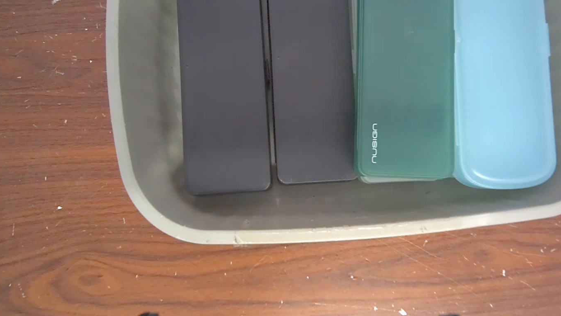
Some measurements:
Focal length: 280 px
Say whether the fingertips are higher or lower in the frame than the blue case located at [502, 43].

The fingertips are lower in the frame.

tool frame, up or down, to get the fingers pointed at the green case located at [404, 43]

Move up.

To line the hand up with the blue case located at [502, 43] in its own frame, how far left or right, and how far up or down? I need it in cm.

You'd move 16.2 centimeters to the right and 6.3 centimeters up.

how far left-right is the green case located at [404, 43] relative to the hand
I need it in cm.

Approximately 8.2 centimeters to the right.

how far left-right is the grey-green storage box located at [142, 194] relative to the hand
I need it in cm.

Approximately 10.4 centimeters to the left.

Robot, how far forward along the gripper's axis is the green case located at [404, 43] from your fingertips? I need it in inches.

Around 6.5 inches to go.

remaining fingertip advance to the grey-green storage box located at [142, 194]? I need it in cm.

About 9.2 centimeters along the axis.

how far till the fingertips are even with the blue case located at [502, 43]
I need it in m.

0.171 meters along the approach axis.

